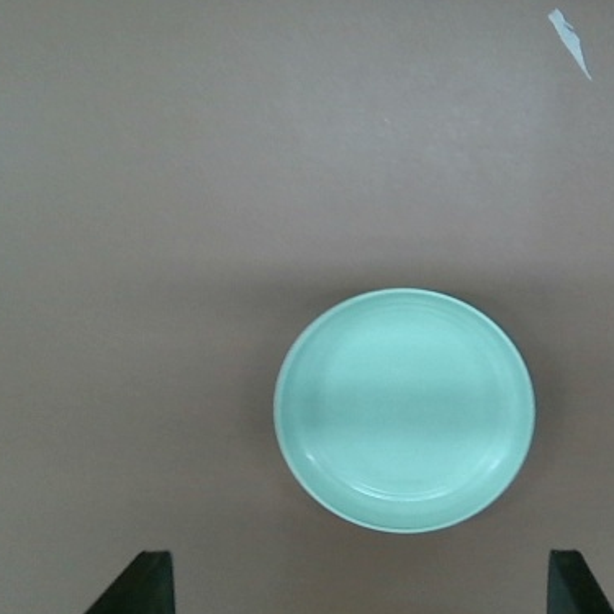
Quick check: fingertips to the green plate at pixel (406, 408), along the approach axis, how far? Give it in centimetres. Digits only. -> 34.6
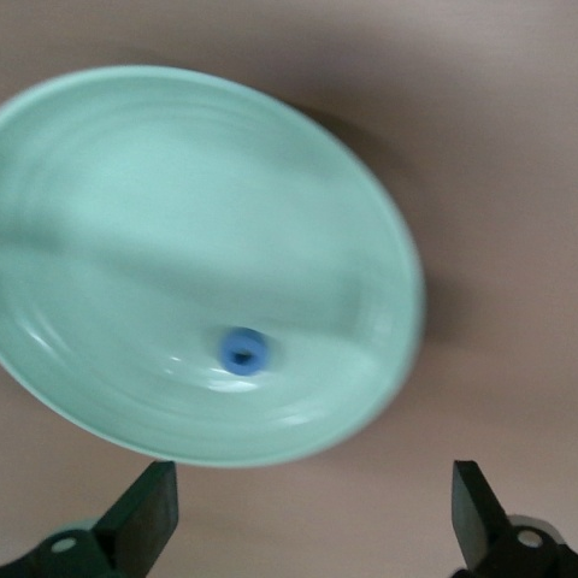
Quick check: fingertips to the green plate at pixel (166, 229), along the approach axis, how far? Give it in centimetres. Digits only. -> 5.2
